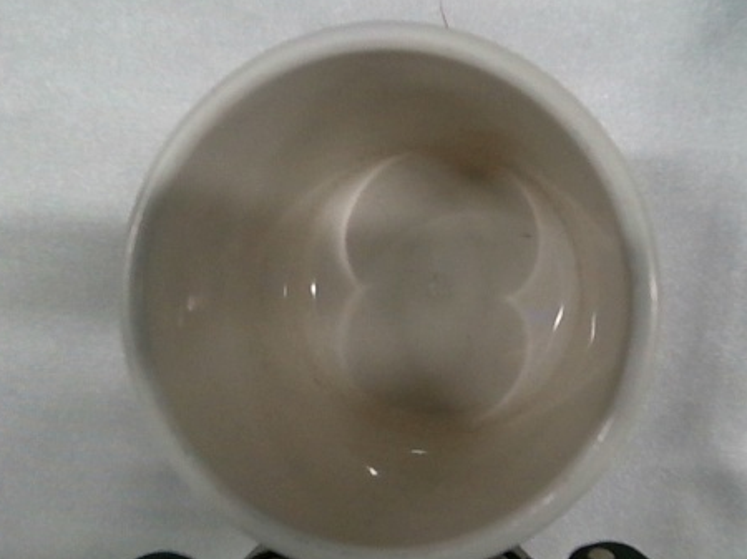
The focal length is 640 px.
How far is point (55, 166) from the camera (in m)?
0.203
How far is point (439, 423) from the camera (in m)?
0.178
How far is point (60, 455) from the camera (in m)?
0.202
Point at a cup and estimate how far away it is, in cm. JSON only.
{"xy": [392, 279], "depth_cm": 17.8}
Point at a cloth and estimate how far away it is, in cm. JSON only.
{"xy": [72, 7], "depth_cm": 20.3}
